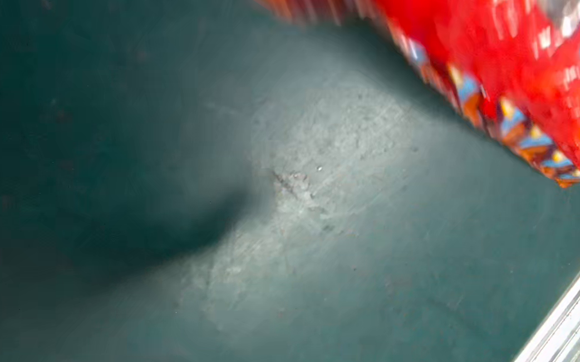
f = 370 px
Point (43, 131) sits 10.4 cm from the camera.
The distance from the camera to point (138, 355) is 12.8 cm.
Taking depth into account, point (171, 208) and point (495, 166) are 13.9 cm apart.
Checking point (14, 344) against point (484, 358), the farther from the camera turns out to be point (484, 358).
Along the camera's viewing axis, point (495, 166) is 16.3 cm out.
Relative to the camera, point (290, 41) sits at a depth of 11.6 cm.
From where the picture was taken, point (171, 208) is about 11.8 cm away.
